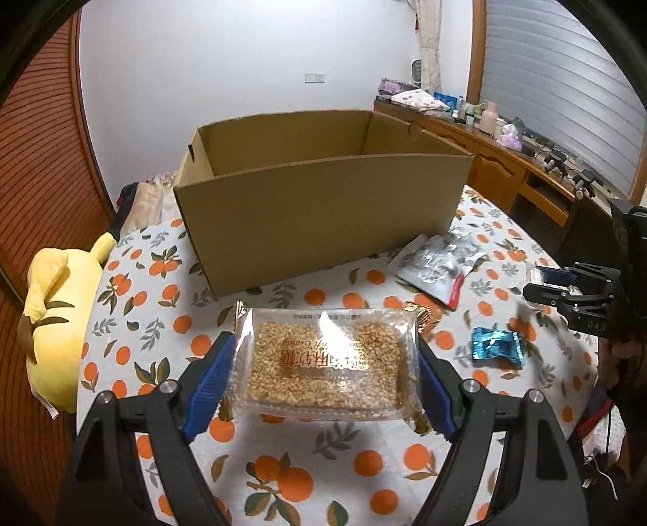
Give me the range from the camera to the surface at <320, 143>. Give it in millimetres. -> ~387 millimetres.
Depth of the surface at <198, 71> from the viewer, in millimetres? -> ~1217 millimetres.
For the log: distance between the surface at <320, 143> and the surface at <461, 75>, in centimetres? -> ~195.5 centimetres.
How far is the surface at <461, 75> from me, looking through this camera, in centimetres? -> ~129.5 centimetres.
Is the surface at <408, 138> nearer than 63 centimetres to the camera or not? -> Yes.
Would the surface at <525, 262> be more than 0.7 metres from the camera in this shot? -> No.
